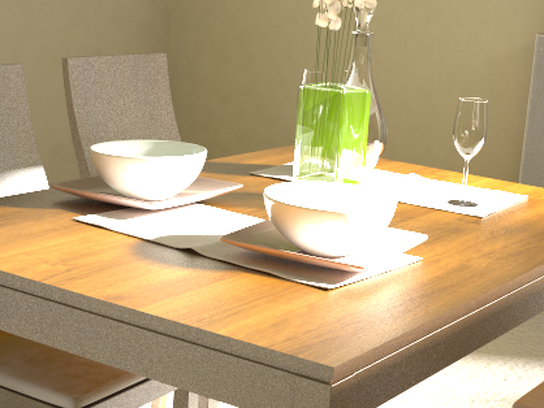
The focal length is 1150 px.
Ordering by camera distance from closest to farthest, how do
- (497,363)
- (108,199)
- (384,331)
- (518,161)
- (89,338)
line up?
(384,331)
(89,338)
(108,199)
(497,363)
(518,161)

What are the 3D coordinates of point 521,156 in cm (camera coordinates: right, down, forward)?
(121, -23, 556)

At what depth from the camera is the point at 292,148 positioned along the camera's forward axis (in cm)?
309

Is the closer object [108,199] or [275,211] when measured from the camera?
[275,211]

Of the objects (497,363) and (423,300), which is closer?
(423,300)

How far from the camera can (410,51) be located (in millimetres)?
5834

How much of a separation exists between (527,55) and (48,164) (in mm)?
2502

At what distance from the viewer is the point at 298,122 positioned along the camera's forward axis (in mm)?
2389

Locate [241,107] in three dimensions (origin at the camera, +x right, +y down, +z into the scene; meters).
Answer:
(-0.17, -0.54, 6.50)

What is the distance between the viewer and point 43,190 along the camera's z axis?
2410 mm

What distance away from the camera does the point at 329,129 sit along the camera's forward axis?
2.35 meters

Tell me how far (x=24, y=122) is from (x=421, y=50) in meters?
3.50

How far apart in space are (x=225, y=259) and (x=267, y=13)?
4.49m

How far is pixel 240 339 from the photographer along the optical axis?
1.58 meters

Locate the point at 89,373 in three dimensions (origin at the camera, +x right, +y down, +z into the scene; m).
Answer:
(-0.36, 0.33, 2.27)

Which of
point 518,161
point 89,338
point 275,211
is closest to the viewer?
point 89,338

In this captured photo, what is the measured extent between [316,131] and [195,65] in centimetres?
435

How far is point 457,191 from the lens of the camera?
2.66 metres

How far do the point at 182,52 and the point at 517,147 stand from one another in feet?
6.93

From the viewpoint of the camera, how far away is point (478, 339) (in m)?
1.90

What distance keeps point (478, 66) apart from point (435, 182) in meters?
3.02

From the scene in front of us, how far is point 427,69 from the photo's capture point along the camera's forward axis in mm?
5795
